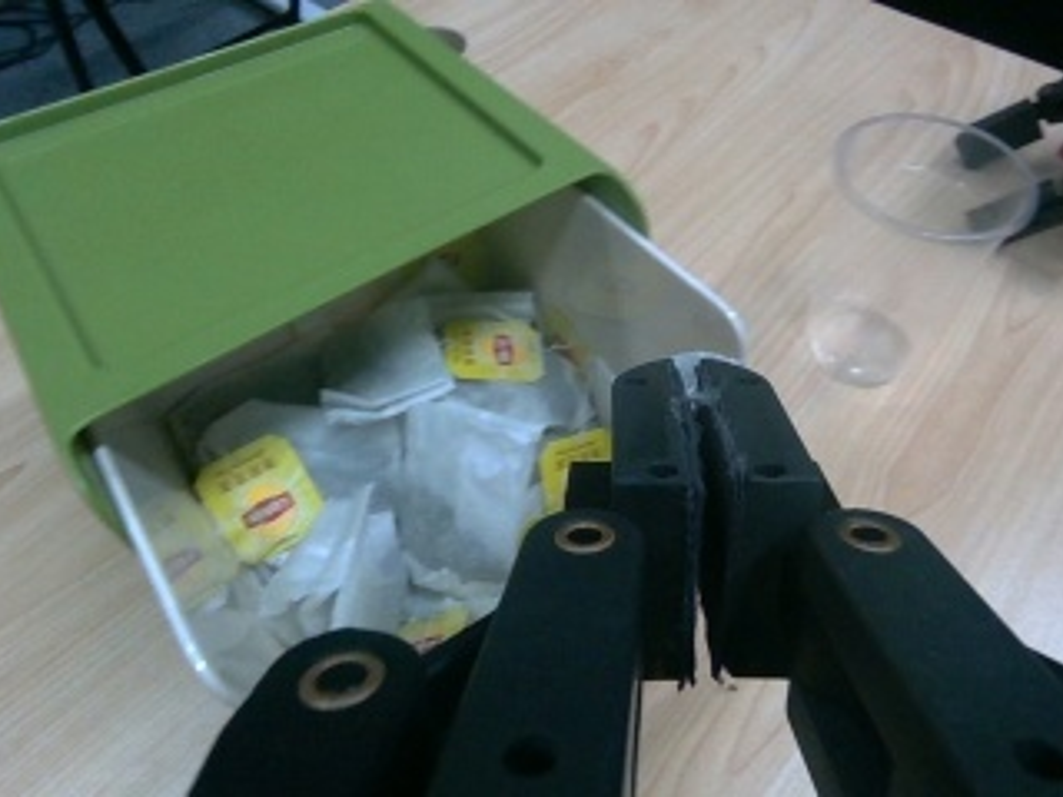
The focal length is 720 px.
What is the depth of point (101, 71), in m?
1.352
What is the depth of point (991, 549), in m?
0.270
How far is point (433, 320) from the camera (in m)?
0.244
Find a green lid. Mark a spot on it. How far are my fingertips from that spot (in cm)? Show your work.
Where the fingertips would meet: at (679, 446), depth ≈ 11.4 cm
Green lid: at (194, 200), depth ≈ 18.6 cm
Forward = object depth − fingertip depth = 18.6 − 11.4 = 7.2 cm
Right of the fingertips ≈ -12.0 cm
Down from the fingertips ≈ -5.9 cm
Straight-line distance = √(forward² + right² + down²) = √(7.2² + (-12.0)² + (-5.9)²) = 15.2 cm
